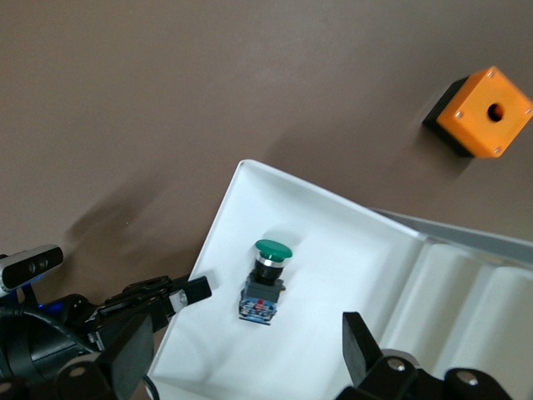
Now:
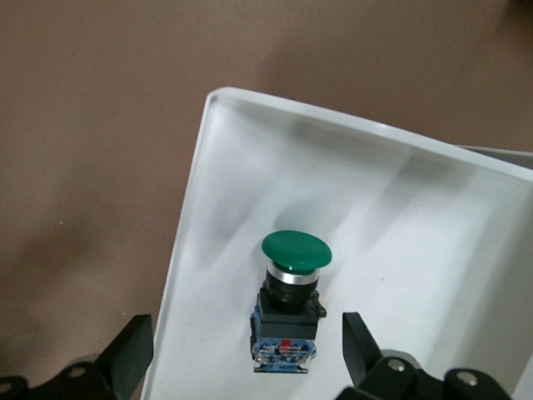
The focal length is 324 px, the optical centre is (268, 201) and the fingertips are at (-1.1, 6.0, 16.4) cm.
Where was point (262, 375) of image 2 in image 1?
[243, 321]
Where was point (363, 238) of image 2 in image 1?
[313, 253]
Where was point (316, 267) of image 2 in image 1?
[284, 258]
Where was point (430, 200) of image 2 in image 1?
[354, 236]
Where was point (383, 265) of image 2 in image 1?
[325, 271]
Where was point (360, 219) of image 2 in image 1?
[313, 241]
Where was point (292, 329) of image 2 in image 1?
[265, 294]
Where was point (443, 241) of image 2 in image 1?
[361, 262]
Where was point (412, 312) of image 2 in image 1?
[341, 305]
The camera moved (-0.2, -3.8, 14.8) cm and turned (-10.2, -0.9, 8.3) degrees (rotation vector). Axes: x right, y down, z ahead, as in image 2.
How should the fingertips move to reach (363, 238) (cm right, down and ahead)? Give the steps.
Match in image 1: (313, 253)
Lens distortion: small
With the camera's turn undone = (313, 253) rotated by (10.2, 0.9, -8.3) degrees = (321, 188)
Parallax in y = 188 − 238 = -50 px
Pixels from centre = 188 − 201 = -13 px
Depth = (focal length × move down − pixels from centre × move ahead) ÷ parallax = (324 × (-3.8) − (-13) × 14.8) ÷ (-50) = (-1231.2 − (-192.4)) ÷ (-50) = -1038.8 ÷ (-50) = 20.8 cm
Right of the camera = (x − centre x) × depth ÷ focal length = (363 − 268) × 20.8 ÷ 324 = 6.1 cm
Down from the camera = (y − centre y) × depth ÷ focal length = (238 − 201) × 20.8 ÷ 324 = 2.4 cm
Offset = (right, down, depth) − fingertips = (6.1, 2.4, 20.8) − (-1.1, 6.0, 16.4) = (7.2, -3.6, 4.4) cm
Between the fingers? no
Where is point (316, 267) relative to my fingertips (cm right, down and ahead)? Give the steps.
Match in image 1: (284, 258)
Lens distortion: small
With the camera's turn undone = (284, 258) rotated by (10.2, 0.9, -8.3) degrees = (293, 197)
Parallax in y = 197 − 267 = -70 px
Pixels from centre = 197 − 201 = -4 px
Depth = (focal length × move down − pixels from centre × move ahead) ÷ parallax = (324 × (-3.8) − (-4) × 14.8) ÷ (-70) = (-1231.2 − (-59.2)) ÷ (-70) = -1172 ÷ (-70) = 16.7 cm
Right of the camera = (x − centre x) × depth ÷ focal length = (316 − 268) × 16.7 ÷ 324 = 2.5 cm
Down from the camera = (y − centre y) × depth ÷ focal length = (267 − 201) × 16.7 ÷ 324 = 3.4 cm
Offset = (right, down, depth) − fingertips = (2.5, 3.4, 16.7) − (-1.1, 6.0, 16.4) = (3.6, -2.6, 0.3) cm
Between the fingers? no
